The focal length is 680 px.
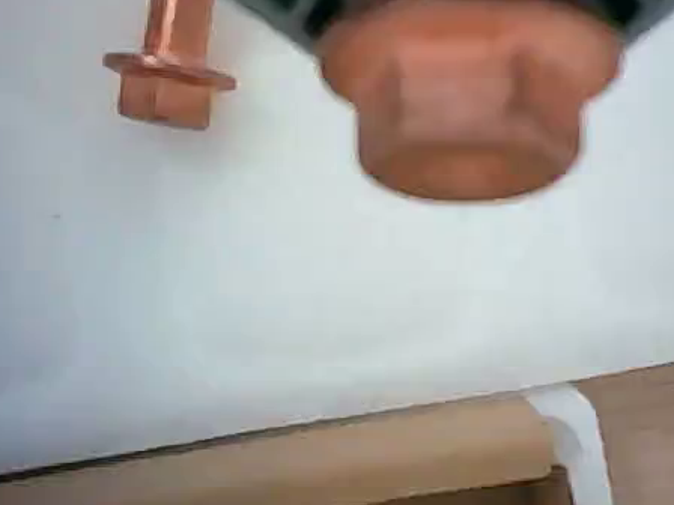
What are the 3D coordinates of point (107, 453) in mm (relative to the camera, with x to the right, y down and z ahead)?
(-77, 67, 227)

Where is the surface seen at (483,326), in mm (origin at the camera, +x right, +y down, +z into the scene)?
(48, 25, 235)

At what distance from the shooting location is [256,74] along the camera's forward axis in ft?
0.732

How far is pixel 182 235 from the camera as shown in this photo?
227mm

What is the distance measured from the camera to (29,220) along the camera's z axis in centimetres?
22.2

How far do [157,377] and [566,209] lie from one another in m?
0.147

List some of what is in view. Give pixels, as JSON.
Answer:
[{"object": "loose bolt", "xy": [169, 51]}, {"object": "copper bolt", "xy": [464, 95]}]

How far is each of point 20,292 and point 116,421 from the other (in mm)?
54

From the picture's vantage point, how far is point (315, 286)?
0.231 m

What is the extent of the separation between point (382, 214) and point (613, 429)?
4.09 inches

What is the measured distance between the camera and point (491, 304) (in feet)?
0.772

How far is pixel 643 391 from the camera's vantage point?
0.241 meters

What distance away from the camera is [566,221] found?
0.236m

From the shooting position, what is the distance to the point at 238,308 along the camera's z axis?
0.230 metres

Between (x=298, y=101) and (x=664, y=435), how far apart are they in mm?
164
